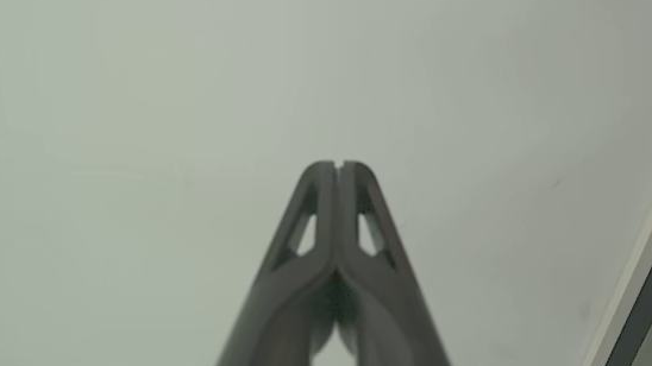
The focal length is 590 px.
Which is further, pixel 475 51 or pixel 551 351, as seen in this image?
pixel 551 351

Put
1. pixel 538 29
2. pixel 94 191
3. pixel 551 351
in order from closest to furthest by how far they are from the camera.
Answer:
pixel 538 29, pixel 94 191, pixel 551 351

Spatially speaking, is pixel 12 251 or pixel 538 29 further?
pixel 12 251

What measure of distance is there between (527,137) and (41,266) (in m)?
0.58

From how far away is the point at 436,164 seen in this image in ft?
2.10

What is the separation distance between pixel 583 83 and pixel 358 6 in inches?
9.89

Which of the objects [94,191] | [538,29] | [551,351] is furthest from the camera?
[551,351]

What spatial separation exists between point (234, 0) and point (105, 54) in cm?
13.7

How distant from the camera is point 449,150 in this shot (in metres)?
0.63

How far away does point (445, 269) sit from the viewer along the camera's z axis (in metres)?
0.72

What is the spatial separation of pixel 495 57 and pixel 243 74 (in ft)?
0.83

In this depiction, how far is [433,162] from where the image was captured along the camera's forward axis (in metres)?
0.64

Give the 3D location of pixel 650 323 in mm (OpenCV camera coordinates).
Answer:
(436, 191, 783)

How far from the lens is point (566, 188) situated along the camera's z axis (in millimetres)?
664

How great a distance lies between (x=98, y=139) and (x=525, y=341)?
23.67 inches

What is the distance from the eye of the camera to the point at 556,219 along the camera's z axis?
68.8 centimetres

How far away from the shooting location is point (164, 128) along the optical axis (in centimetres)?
60.4

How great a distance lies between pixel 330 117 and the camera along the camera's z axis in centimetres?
60.3

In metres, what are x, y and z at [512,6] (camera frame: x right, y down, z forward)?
(0.177, -0.170, 0.545)

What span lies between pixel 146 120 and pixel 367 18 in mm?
246

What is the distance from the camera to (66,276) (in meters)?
0.71

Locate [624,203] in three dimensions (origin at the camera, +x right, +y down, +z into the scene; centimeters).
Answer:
(35.1, 2.5, 68.1)

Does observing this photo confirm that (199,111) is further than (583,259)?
No
